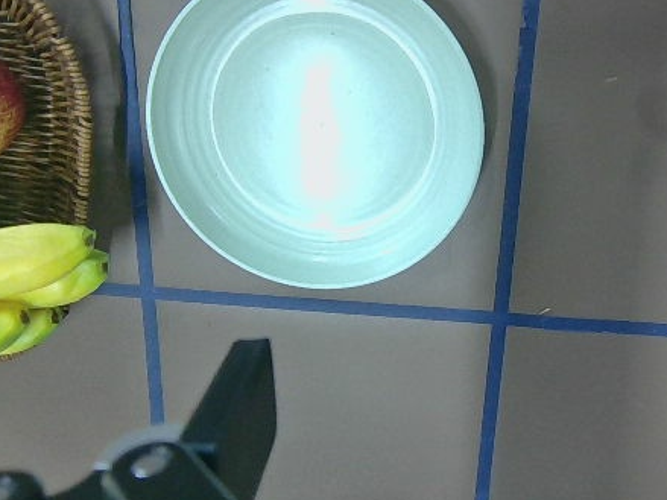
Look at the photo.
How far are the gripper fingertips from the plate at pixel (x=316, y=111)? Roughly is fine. 29 centimetres.
